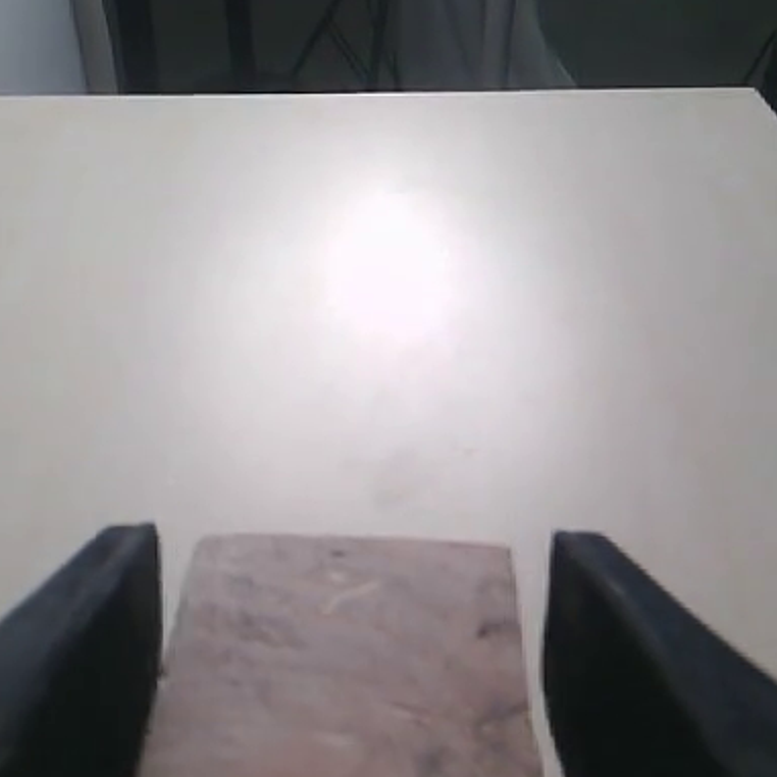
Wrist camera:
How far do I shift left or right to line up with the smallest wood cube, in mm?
2 millimetres left.
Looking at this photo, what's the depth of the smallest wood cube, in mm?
100 millimetres.
